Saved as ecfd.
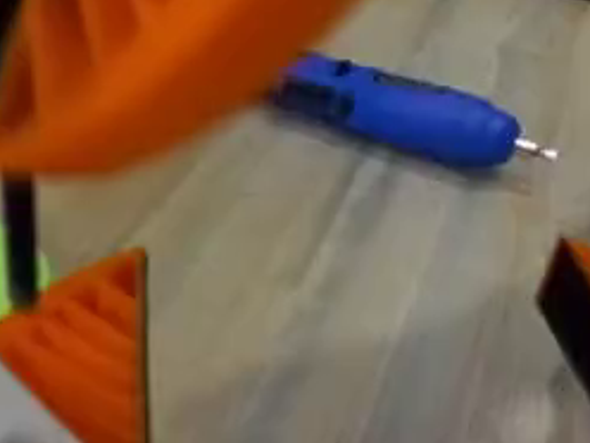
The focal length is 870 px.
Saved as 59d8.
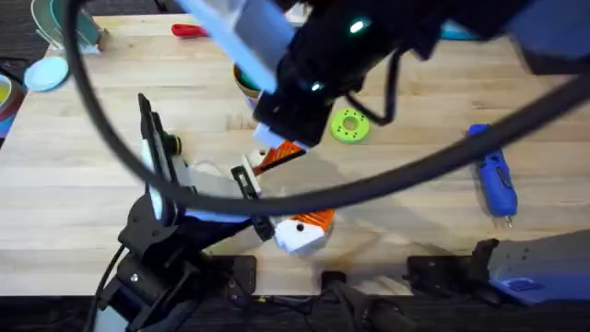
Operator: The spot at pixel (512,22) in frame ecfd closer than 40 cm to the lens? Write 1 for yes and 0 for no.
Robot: 0
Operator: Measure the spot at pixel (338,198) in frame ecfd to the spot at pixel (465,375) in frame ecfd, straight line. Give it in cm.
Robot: 14
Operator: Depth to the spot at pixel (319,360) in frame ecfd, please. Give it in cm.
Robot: 41
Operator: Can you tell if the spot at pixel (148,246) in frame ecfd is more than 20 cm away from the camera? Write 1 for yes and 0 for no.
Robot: 1
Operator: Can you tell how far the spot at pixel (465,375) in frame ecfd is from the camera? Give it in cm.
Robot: 43
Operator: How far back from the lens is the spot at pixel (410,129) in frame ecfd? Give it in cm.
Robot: 56
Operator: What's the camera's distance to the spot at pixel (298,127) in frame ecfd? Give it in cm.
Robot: 59
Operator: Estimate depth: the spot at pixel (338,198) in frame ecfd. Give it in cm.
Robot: 53
